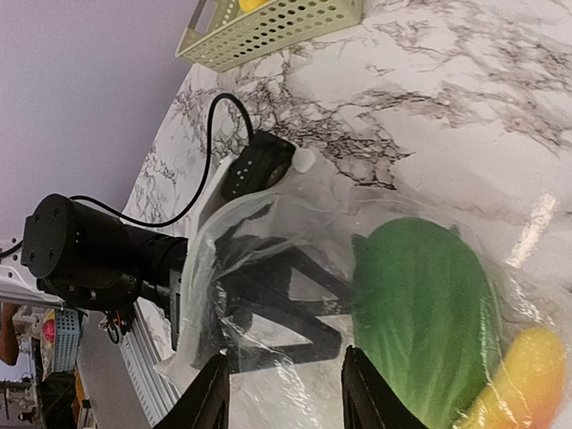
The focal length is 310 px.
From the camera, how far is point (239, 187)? I'd say 0.182 meters.
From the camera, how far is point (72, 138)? I'd say 0.563 meters.
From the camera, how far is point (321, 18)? I'd say 0.298 meters.
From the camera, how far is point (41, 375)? I'd say 2.356 meters.
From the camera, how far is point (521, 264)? I'd say 0.161 meters.
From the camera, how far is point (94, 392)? I'd say 0.644 meters.
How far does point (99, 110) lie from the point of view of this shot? Somewhere near 0.572 meters.
